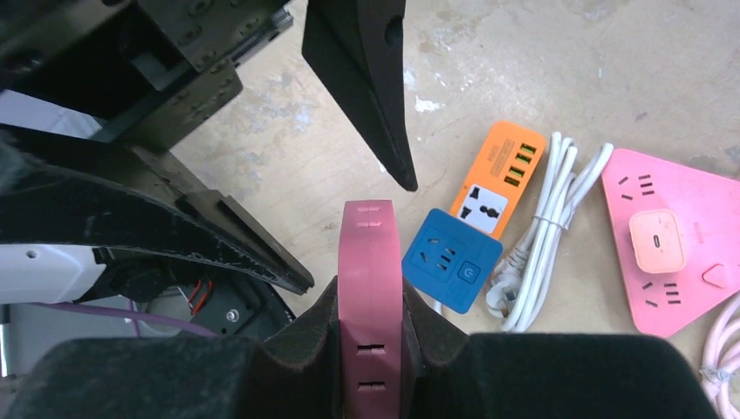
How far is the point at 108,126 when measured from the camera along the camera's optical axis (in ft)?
0.356

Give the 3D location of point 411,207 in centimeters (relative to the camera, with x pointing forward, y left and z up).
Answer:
(37.7, -3.4, 0.7)

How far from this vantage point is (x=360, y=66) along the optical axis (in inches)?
4.58

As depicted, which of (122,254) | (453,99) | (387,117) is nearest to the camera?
(387,117)

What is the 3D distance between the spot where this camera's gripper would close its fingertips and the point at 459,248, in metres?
0.140

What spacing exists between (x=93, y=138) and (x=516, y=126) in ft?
0.995

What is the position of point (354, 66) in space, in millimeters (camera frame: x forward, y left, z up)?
(120, 7, 47)

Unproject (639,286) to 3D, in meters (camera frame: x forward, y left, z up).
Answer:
(0.293, -0.205, -0.056)

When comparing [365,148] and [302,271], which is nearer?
[302,271]

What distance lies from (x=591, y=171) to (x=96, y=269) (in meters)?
0.390

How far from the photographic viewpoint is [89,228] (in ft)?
0.280

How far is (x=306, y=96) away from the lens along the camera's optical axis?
16.48 inches

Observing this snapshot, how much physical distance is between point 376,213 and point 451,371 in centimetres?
8.3

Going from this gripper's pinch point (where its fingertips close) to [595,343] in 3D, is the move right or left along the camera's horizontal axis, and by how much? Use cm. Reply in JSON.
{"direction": "right", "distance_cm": 2.2}

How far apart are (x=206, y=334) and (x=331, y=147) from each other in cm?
24.3

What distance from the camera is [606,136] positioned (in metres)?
0.336

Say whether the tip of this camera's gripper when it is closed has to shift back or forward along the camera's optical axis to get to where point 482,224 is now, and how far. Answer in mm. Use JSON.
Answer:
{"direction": "forward", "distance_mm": 180}

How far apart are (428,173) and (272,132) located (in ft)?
0.600

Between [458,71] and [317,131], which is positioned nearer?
[458,71]

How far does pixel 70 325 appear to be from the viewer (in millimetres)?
477

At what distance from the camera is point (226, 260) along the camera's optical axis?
0.127 m

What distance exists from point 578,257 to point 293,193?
28.8 cm

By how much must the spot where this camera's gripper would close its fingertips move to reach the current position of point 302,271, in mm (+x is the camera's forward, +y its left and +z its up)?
(14, 30, 2)

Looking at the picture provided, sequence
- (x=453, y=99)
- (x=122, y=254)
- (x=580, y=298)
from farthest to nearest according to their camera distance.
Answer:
1. (x=453, y=99)
2. (x=580, y=298)
3. (x=122, y=254)

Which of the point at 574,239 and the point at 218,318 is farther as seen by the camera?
the point at 218,318

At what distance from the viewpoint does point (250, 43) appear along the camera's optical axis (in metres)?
0.134

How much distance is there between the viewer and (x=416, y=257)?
0.281 metres
